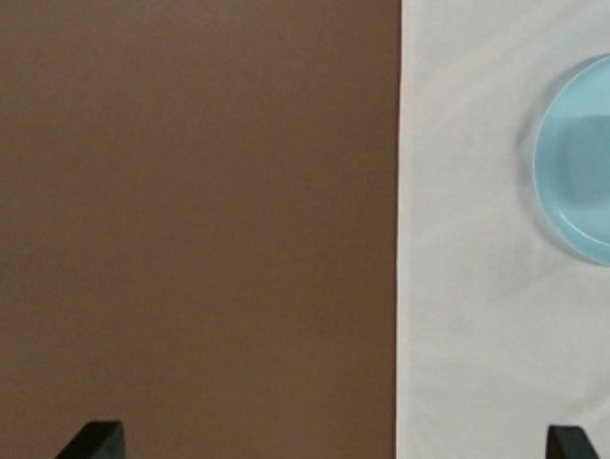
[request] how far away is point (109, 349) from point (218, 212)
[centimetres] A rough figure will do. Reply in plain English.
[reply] distance from point (218, 212) to point (109, 349) is roughly 17 cm
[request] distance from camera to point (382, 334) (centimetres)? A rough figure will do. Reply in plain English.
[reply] The camera sees point (382, 334) at a depth of 64 cm.
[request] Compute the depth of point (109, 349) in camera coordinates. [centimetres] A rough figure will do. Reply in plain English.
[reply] The estimated depth of point (109, 349) from the camera is 69 cm.
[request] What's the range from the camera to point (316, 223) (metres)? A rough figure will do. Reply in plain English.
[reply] In this image, the depth of point (316, 223) is roughly 0.63 m.
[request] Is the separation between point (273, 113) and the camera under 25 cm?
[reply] No
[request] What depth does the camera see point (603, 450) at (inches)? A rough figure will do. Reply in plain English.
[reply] The camera sees point (603, 450) at a depth of 25 in.
